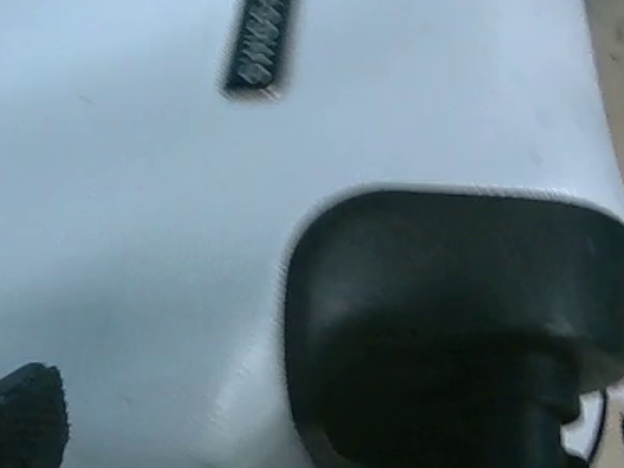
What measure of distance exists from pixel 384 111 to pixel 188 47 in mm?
57

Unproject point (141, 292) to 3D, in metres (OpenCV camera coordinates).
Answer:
(-0.035, 0.012, 0.140)

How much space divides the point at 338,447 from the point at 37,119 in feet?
0.353

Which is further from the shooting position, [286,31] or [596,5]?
[596,5]

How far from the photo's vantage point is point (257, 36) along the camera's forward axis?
0.537 feet

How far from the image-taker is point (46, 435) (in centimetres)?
9.5

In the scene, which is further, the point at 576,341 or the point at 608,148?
the point at 608,148

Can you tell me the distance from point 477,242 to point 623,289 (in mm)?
32

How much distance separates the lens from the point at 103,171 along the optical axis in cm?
15.5

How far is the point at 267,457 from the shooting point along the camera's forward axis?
140 mm

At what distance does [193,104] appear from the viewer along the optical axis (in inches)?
6.22

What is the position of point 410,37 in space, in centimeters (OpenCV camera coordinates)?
(2.4, -4.7, 15.4)

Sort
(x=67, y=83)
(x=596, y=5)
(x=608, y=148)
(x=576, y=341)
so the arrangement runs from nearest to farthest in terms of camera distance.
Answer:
(x=576, y=341) < (x=608, y=148) < (x=67, y=83) < (x=596, y=5)

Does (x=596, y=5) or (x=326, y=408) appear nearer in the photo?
(x=326, y=408)

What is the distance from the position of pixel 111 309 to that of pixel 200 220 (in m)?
0.026

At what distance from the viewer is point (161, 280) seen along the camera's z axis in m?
0.140

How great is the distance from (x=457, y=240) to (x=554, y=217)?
2.0 cm

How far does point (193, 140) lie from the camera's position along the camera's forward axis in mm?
153

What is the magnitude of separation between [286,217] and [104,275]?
1.61 inches

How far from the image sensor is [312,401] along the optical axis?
133 millimetres

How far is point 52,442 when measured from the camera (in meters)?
0.098

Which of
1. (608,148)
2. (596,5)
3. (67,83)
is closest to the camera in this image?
(608,148)

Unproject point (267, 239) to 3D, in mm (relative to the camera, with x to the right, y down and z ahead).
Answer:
(-9, 1, 138)
